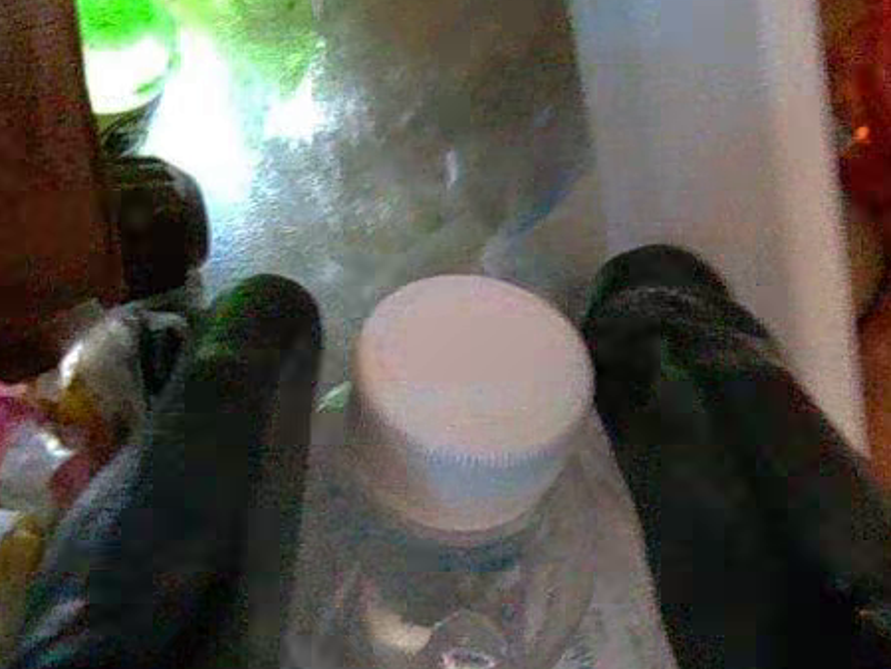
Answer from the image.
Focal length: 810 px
Input: What gripper opening do I need for the white cap at (x=471, y=405)? Tell me briefly.
Output: Close to 0.025 m.
